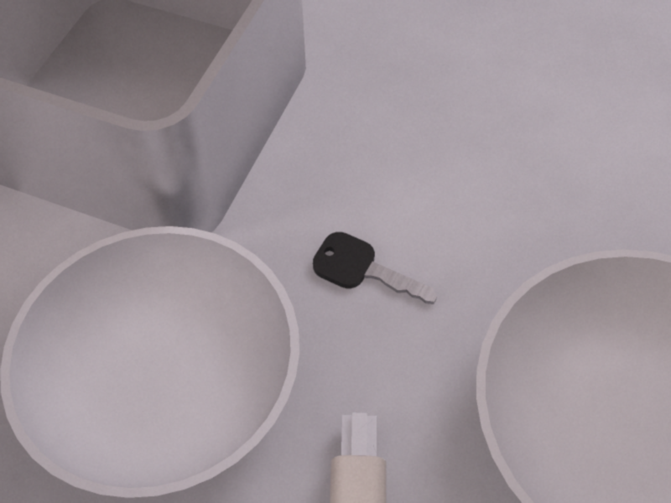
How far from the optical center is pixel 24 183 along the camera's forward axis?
1.137 ft

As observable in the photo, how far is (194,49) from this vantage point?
1.289 feet

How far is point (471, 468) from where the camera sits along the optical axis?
291mm

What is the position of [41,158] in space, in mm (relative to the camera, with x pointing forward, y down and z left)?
(323, -35, 110)

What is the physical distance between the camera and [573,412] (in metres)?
0.297

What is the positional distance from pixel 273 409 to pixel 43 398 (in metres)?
0.081

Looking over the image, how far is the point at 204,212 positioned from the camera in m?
0.330

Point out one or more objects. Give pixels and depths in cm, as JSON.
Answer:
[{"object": "bowl", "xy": [149, 361], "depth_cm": 30.9}]

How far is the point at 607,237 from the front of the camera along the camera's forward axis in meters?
0.339

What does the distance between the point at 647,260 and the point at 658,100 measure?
104mm

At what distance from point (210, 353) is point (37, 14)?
0.573 ft

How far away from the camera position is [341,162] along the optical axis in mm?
361

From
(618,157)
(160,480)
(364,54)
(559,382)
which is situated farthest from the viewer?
(364,54)

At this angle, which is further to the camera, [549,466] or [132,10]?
[132,10]

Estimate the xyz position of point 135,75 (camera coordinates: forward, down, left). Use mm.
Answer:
(385, -79, 89)

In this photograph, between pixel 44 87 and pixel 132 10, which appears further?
pixel 132 10

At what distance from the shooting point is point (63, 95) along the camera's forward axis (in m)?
0.379

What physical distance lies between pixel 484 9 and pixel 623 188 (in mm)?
115
